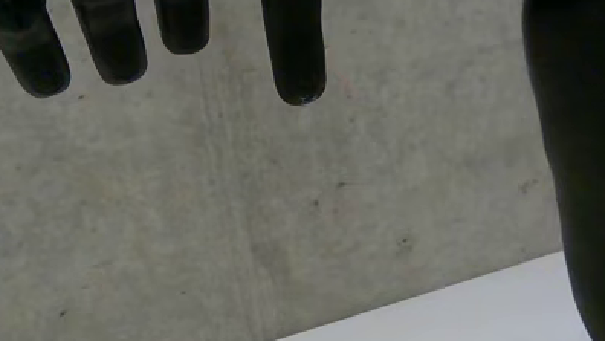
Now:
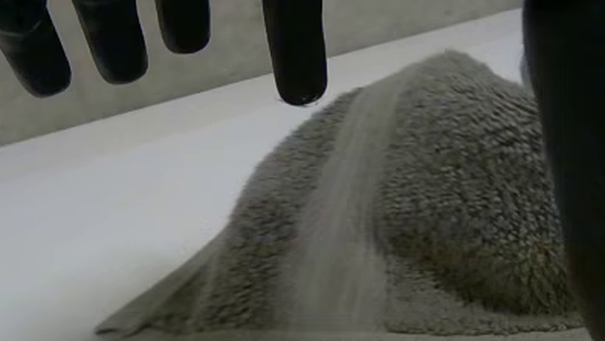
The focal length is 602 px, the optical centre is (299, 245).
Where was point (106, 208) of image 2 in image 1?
out of view
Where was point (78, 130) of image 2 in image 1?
out of view
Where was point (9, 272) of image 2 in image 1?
out of view
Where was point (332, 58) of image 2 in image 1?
[463, 284]
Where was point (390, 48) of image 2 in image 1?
[517, 276]
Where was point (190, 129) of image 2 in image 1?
out of view
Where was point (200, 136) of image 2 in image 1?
out of view
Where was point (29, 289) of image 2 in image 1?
out of view
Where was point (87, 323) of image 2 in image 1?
out of view
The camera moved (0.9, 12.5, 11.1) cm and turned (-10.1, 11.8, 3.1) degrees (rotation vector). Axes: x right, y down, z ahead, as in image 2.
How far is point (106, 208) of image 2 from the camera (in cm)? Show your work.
Match in image 1: out of view, so can't triangulate
Depth ≈ 36.6 cm
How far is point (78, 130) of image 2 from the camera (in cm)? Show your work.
Match in image 1: out of view, so can't triangulate
Depth ≈ 57.3 cm
